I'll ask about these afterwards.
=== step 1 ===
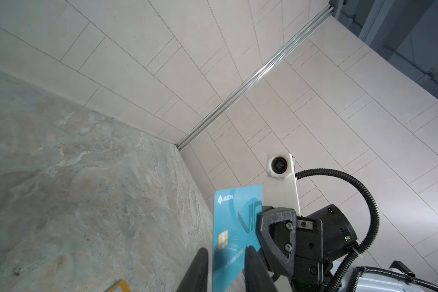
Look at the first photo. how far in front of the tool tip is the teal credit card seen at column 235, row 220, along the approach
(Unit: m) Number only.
0.022
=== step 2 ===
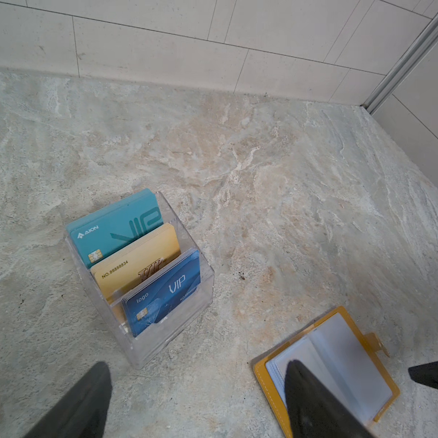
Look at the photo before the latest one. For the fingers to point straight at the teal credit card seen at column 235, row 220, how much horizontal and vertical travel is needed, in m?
0.008 to the right and 0.003 up
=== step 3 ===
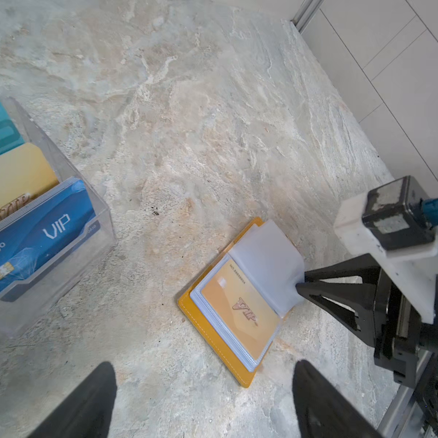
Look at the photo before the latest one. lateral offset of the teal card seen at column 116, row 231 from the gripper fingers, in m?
0.072 to the left
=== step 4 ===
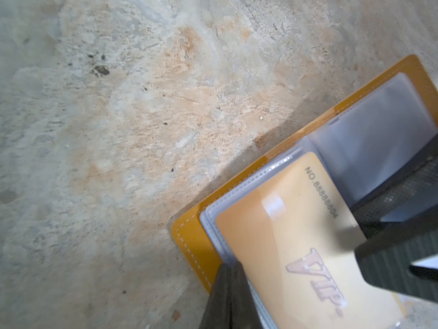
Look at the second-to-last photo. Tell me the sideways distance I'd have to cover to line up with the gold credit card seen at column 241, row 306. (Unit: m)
0.042 to the right
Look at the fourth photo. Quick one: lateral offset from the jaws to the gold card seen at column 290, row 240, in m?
0.028 to the right
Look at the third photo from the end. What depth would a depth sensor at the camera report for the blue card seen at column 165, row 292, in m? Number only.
0.239
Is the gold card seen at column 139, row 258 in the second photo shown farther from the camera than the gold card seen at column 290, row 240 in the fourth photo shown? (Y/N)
Y
